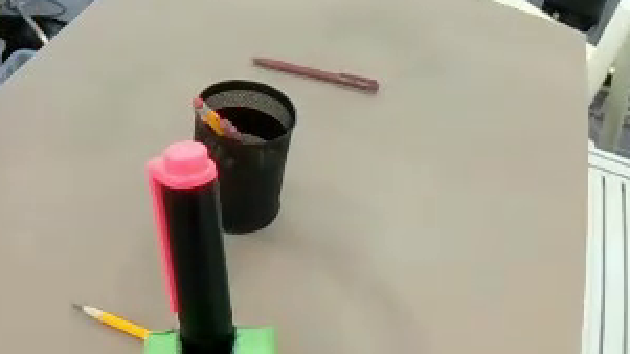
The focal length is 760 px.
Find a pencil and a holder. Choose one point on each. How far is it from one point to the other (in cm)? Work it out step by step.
Pencil: pixel (116, 321), depth ≈ 55.9 cm
Holder: pixel (245, 156), depth ≈ 58.4 cm
Gap across the image ≈ 15.8 cm
Depth gap = 58.4 − 55.9 = 2.5 cm
Total distance = √(gap across the image² + depth gap²) = √(15.8² + 2.5²) = 16.0 cm
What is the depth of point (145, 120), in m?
0.745
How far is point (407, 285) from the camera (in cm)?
60.9
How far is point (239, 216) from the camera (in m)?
0.627
